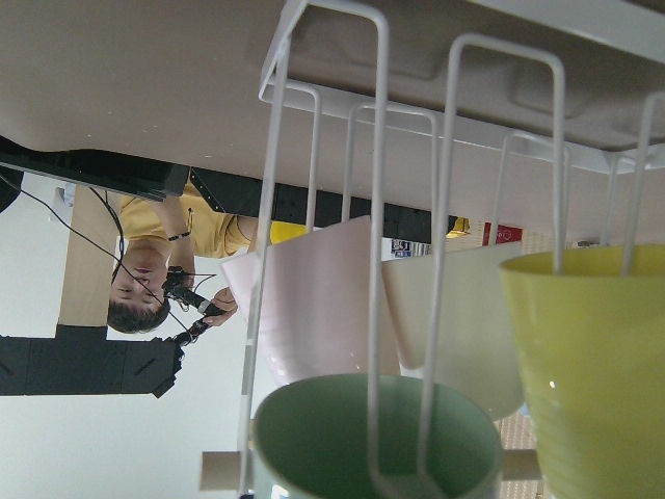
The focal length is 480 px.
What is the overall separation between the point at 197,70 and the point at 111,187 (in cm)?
36.5

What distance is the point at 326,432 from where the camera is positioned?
17.2cm

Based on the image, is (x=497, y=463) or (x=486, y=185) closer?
(x=497, y=463)

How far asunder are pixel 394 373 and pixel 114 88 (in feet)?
0.769

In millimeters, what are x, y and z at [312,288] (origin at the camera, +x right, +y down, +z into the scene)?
(-9, 15, 199)

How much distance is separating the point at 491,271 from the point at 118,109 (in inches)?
10.92

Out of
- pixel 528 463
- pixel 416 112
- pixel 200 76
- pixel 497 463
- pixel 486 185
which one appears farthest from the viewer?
pixel 486 185

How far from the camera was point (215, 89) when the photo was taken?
0.274m

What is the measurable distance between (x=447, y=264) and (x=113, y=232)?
1013mm

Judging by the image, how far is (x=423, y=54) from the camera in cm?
20.0

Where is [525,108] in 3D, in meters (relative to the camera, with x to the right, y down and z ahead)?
(0.099, -0.074, 0.249)

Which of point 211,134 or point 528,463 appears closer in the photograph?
point 528,463

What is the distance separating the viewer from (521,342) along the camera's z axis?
0.160 meters

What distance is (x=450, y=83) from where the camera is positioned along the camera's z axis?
15.3 cm

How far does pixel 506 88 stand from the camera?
22.6 cm

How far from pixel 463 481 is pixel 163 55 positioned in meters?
0.222

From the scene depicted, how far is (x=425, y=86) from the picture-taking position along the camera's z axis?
236mm

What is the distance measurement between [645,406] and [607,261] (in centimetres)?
7.2

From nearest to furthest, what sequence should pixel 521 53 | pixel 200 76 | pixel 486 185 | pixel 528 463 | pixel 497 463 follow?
pixel 497 463, pixel 521 53, pixel 528 463, pixel 200 76, pixel 486 185

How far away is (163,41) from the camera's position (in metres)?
0.216

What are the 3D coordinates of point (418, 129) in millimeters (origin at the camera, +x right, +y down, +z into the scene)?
(46, -67, 263)

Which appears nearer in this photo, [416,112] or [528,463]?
[528,463]

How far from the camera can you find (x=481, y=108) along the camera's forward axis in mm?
256
